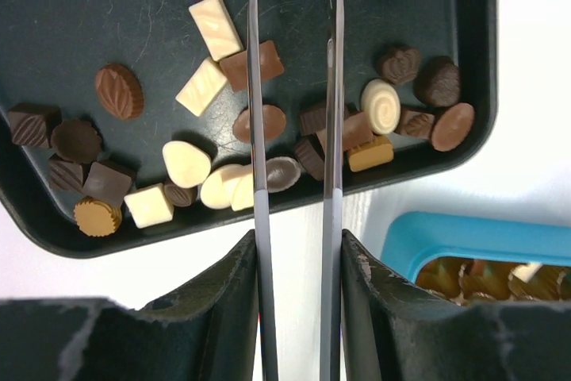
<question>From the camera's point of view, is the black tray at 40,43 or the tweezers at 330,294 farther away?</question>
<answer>the black tray</answer>
